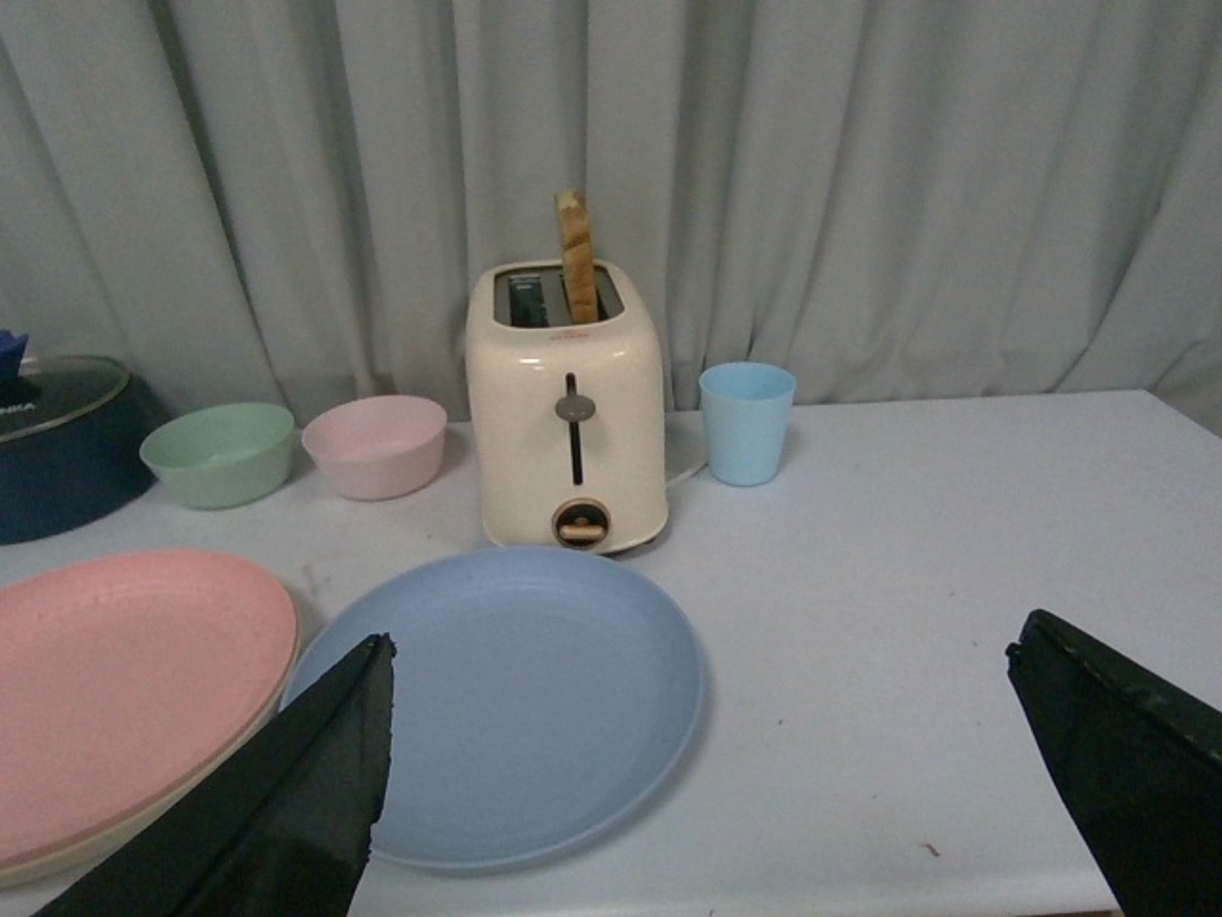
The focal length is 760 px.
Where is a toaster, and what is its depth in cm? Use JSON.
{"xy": [566, 392], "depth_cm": 47.6}
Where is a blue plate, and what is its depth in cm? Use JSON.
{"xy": [548, 673], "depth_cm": 44.9}
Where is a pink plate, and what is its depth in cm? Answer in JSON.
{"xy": [146, 660], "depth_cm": 46.4}
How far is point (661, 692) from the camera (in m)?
0.427
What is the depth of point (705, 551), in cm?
56.0
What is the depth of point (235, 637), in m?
0.478
